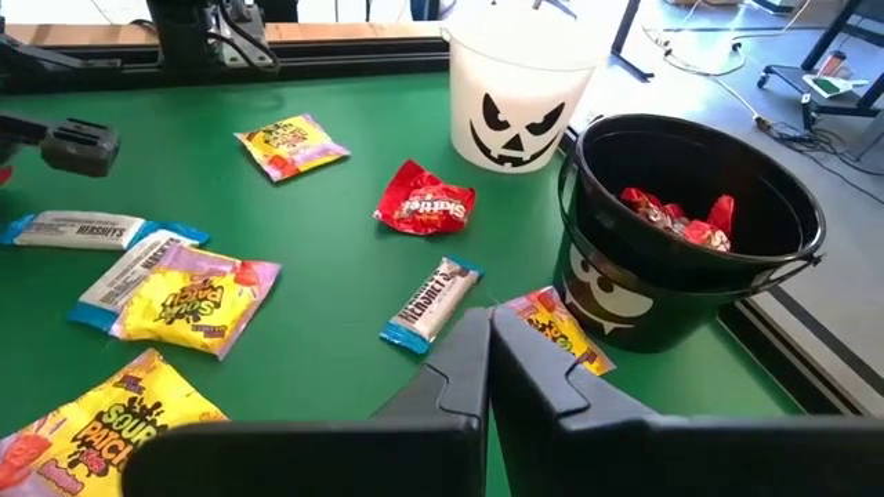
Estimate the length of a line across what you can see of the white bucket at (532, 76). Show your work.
Actual span ≈ 12.1 cm
Opposite edges: (451, 92), (585, 85)
Span in the image = √((585 - 451)² + (92 - 85)²) = 134 px
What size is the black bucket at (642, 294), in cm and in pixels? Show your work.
Actual span ≈ 16.4 cm
Opposite edges: (555, 278), (767, 158)
Span in the image = √((767 - 555)² + (278 - 158)²) = 244 px
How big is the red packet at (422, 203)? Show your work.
Actual span ≈ 7.6 cm
Opposite edges: (387, 187), (465, 223)
Span in the image = √((465 - 387)² + (223 - 187)²) = 86 px
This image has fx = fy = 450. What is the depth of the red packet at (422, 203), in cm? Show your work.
Distance = focal length · actual span / span in the image = 450 · 7.6 / 86 = 39.8 cm
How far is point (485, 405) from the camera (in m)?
0.065
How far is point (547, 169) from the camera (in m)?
0.466
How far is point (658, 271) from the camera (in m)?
0.251
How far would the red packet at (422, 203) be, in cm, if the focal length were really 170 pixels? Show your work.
Distance = focal length · actual span / span in the image = 170 · 7.6 / 86 = 15.0 cm
